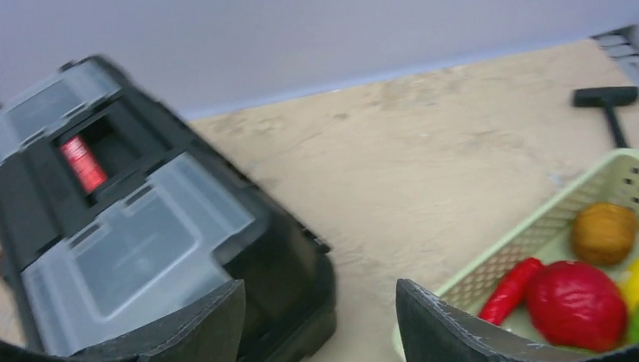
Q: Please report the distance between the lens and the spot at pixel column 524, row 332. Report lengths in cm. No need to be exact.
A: 34
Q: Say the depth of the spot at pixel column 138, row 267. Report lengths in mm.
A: 241
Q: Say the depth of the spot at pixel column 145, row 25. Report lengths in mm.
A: 579
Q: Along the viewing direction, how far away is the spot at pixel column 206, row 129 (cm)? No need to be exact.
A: 67
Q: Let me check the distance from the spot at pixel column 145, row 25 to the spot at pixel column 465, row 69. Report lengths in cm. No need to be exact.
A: 50
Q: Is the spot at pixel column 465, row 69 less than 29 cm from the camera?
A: No.
